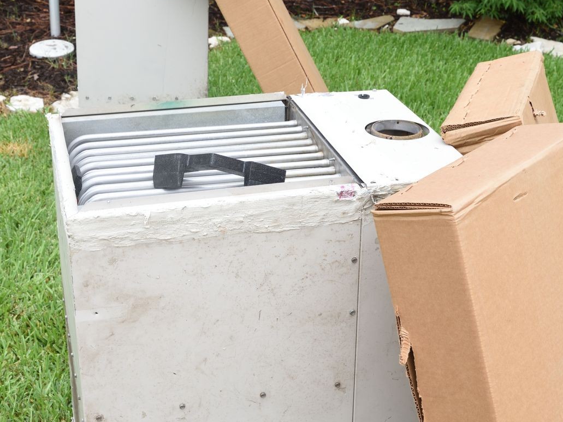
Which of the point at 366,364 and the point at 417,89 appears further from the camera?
the point at 417,89

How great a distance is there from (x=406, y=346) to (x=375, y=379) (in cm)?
45

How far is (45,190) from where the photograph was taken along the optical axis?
3.98 metres

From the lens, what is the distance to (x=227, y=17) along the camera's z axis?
10.8 feet

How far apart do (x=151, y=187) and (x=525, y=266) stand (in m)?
0.82

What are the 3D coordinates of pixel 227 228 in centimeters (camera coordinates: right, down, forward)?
(-11, 4, 173)

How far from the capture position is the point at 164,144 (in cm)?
215

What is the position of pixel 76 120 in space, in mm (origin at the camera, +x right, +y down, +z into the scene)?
(-536, -236, 2213)

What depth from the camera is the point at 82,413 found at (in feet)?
6.29

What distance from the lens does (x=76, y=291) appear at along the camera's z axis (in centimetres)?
168

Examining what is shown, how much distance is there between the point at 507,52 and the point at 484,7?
510 mm

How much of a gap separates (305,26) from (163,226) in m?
5.23

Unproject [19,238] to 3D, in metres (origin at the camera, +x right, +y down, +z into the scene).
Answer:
(-1.10, 0.12, 3.55)

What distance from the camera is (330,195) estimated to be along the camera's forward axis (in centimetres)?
176

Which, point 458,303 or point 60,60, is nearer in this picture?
point 458,303

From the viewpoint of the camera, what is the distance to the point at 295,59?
129 inches

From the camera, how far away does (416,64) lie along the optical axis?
5662 millimetres

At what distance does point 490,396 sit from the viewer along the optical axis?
1.47m

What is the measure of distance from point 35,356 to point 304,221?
58.2 inches

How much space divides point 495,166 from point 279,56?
180cm

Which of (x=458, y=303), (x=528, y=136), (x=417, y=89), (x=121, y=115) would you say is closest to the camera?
(x=458, y=303)

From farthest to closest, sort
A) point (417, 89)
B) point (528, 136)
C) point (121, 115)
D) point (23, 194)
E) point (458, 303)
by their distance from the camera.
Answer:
point (417, 89) > point (23, 194) > point (121, 115) > point (528, 136) > point (458, 303)

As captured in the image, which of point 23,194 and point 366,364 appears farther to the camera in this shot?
point 23,194
